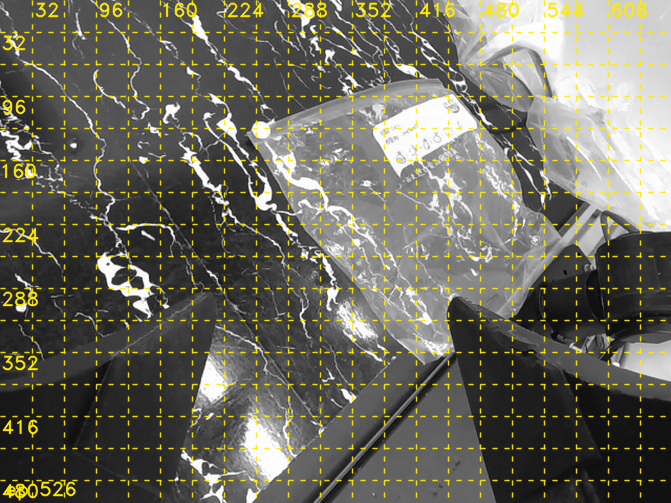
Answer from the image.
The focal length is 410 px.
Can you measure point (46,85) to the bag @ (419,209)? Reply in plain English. 13 inches or so.
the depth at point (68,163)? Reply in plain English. I'd say 12 inches.
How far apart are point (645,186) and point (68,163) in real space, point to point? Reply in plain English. Somewhere around 22 inches.
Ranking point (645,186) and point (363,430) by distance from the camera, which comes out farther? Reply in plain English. Point (645,186) is further.
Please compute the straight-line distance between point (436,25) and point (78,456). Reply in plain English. Estimated: 24 inches.
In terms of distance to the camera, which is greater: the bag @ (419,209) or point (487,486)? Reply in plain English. The bag @ (419,209) is further.
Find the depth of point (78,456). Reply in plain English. Depth: 3 inches.
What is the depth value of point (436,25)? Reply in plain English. Roughly 21 inches.
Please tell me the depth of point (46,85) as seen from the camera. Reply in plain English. 12 inches, roughly.
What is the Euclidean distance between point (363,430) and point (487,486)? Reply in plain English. About 9 inches apart.
